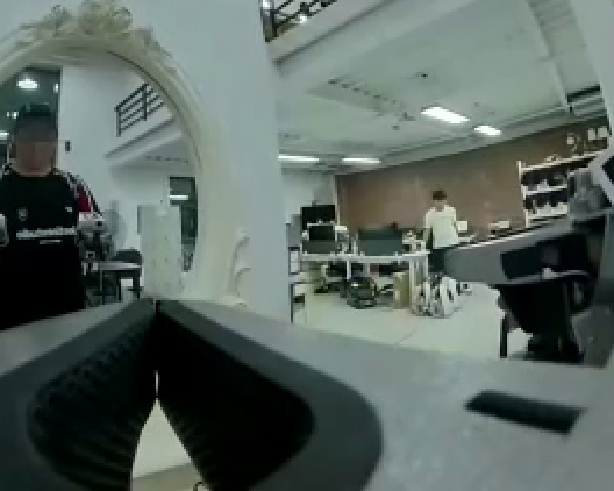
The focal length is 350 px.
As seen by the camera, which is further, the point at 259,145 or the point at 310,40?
the point at 310,40

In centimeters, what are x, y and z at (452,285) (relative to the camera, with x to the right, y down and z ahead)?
(203.3, 59.5, 541.9)

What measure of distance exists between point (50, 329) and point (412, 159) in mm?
7229

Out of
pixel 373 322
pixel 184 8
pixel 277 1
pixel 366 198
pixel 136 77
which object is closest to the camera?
pixel 136 77

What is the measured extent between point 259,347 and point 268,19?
3.77 m

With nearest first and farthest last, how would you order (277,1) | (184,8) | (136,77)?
(136,77) < (184,8) < (277,1)

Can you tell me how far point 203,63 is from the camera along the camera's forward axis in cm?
66.2

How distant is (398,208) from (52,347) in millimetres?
7160

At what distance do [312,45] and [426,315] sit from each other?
395.1 cm

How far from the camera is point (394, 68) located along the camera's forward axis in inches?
139.84

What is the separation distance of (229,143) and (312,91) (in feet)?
10.13

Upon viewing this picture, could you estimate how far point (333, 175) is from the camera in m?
6.60

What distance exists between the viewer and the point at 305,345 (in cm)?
9.5

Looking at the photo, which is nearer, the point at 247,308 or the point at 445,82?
the point at 247,308

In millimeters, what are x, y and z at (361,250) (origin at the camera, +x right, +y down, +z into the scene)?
(898, 84, 6359)

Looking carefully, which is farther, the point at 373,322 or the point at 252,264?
the point at 373,322

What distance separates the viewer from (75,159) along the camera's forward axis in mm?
483

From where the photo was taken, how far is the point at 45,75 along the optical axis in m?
0.41

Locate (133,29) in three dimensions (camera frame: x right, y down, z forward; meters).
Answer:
(-0.280, -0.375, 0.483)

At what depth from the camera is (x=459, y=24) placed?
261.5cm

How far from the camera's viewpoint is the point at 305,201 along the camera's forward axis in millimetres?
6123

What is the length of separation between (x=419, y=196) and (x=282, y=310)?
6602mm

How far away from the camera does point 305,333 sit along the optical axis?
0.333 feet
